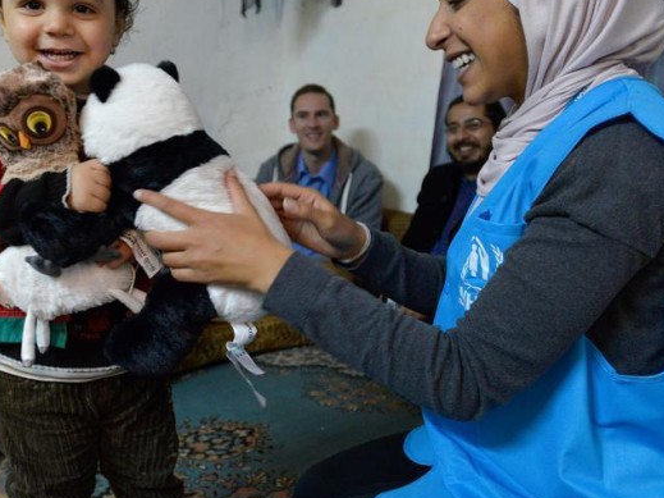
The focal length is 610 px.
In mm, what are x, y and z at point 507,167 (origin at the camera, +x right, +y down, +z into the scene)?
(276, -128, 964)

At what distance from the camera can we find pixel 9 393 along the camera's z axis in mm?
1039

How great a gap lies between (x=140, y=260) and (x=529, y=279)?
55cm

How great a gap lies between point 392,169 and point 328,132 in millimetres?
449

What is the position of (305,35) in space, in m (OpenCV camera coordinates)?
(-0.17, -1.32, 3.81)

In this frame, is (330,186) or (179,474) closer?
(179,474)

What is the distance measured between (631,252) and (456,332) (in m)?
0.23

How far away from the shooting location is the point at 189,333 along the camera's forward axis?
0.91m

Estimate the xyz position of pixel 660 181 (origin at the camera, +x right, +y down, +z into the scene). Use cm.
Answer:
(40, -8, 74)

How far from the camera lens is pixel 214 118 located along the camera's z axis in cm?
369

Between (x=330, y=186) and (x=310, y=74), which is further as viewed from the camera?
(x=310, y=74)

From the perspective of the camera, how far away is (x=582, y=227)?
0.73 metres

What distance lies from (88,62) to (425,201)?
6.06ft

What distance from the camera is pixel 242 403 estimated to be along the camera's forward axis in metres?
2.13

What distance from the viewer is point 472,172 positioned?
2584mm

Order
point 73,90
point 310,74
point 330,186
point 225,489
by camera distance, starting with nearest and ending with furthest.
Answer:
point 73,90 → point 225,489 → point 330,186 → point 310,74

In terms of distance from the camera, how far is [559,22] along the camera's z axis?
0.88m

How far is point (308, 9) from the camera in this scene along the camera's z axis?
12.4 feet

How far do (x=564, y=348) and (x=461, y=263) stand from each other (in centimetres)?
26

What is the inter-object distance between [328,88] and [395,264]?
2748 millimetres

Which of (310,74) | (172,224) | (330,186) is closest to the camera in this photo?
(172,224)

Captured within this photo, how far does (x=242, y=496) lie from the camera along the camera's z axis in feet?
5.16

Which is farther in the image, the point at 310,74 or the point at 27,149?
the point at 310,74
